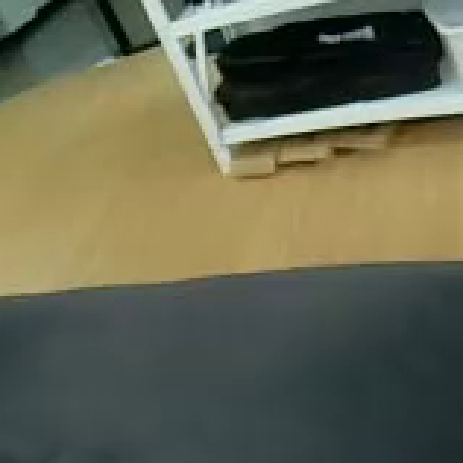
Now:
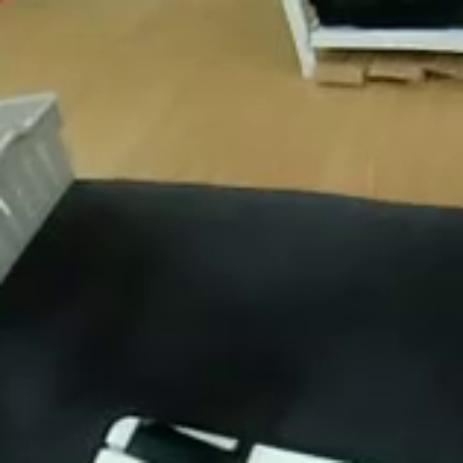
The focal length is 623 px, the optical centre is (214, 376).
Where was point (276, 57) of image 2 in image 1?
[198, 156]
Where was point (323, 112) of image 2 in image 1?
[242, 202]
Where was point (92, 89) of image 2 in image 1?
[32, 210]
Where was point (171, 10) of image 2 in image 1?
[102, 124]
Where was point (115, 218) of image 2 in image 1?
out of view
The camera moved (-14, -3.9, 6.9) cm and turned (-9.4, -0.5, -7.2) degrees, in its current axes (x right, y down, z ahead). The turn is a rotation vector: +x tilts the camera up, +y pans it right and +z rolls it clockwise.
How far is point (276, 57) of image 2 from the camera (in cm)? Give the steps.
Same point in image 1: (198, 156)
Lens distortion: too large to triangulate
Estimated depth: about 203.3 cm
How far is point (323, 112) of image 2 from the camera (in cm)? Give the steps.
Same point in image 1: (242, 202)
Lens distortion: too large to triangulate
Estimated depth: about 175.4 cm
